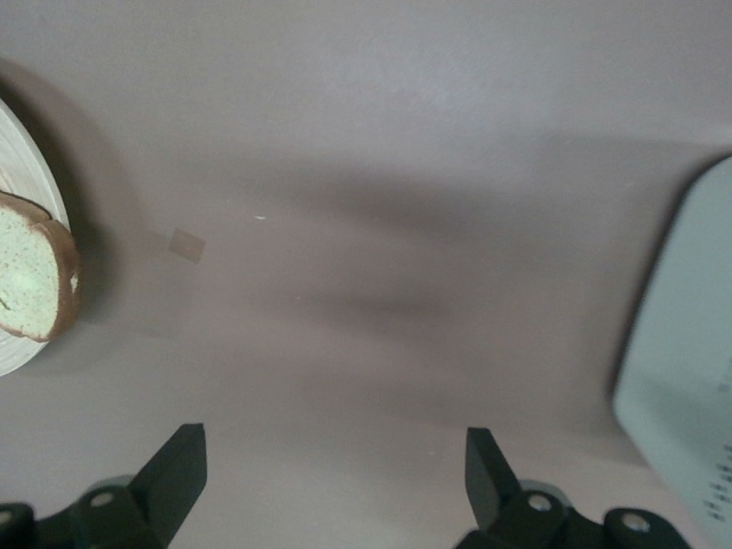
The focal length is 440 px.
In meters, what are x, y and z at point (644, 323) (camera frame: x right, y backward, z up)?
(0.217, -0.346, -0.037)

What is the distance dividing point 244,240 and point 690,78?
36.4 cm

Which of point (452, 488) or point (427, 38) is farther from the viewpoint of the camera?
point (452, 488)

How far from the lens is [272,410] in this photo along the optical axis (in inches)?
17.12

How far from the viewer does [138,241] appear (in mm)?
393

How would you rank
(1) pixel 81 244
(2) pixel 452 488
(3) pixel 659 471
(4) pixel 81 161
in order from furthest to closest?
(2) pixel 452 488
(1) pixel 81 244
(4) pixel 81 161
(3) pixel 659 471

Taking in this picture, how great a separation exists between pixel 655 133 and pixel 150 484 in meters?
0.382

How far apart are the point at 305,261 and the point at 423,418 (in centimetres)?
18.7

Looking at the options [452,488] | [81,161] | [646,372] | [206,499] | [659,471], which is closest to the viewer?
[659,471]

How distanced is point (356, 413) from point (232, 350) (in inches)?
5.22

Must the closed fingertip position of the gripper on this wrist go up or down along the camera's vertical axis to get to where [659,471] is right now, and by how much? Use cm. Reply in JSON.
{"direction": "down", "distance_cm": 7.9}

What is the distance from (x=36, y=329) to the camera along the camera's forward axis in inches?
14.03

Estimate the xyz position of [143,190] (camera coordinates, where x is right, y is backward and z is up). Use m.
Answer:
(-0.194, -0.378, 0.074)

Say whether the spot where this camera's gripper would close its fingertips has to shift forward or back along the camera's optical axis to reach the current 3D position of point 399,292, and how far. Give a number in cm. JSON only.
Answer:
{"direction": "forward", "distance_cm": 22.2}

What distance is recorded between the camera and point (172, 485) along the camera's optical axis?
124 mm

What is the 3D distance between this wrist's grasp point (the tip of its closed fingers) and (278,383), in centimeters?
27.6

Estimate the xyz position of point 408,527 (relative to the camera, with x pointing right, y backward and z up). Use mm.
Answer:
(42, -466, -267)

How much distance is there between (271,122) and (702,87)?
12.64 inches

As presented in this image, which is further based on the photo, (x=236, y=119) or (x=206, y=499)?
(x=206, y=499)

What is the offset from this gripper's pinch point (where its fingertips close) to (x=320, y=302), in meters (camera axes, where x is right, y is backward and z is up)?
(-0.032, -0.231, 0.036)

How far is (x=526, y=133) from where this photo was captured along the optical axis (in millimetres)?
337

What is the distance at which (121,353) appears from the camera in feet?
1.414

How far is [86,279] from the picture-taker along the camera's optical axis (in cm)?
41.0

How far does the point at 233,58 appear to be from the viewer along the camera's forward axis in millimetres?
340

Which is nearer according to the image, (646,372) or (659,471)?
(659,471)

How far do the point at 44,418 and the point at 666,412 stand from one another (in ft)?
1.889

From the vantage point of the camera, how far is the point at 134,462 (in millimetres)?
472
